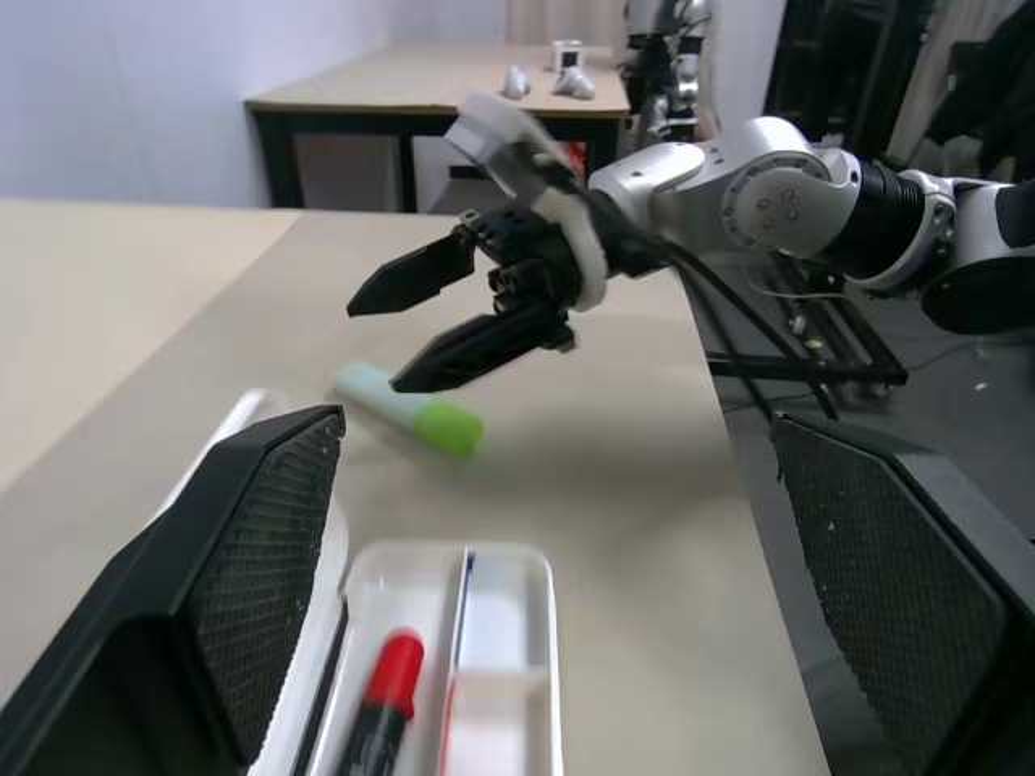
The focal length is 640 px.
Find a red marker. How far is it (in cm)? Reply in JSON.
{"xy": [385, 710], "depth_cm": 22.5}
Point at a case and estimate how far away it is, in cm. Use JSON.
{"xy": [220, 647], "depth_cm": 6.2}
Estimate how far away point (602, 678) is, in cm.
25.7
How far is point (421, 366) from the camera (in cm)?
29.9
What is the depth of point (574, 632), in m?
0.275
